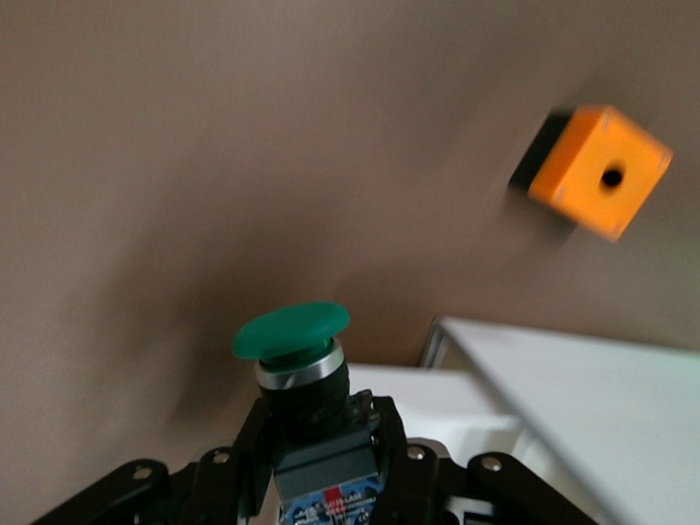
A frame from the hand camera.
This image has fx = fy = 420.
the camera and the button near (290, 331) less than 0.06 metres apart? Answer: no
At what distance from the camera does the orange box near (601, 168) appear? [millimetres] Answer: It's about 316 millimetres away.
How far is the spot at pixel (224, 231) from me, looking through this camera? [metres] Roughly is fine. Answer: About 0.34 metres from the camera.
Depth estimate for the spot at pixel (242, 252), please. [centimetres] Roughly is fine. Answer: About 35 centimetres.
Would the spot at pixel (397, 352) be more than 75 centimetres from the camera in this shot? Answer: no
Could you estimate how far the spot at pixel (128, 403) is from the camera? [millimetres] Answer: 377 millimetres from the camera.
